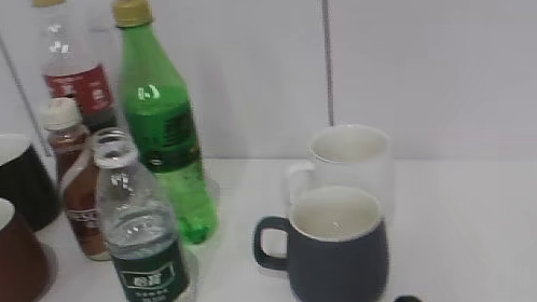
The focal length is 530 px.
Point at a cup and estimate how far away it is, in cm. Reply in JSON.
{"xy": [336, 260], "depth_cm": 39.5}
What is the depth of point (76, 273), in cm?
52.1
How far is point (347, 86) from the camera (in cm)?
60.5
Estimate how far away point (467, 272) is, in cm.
45.9
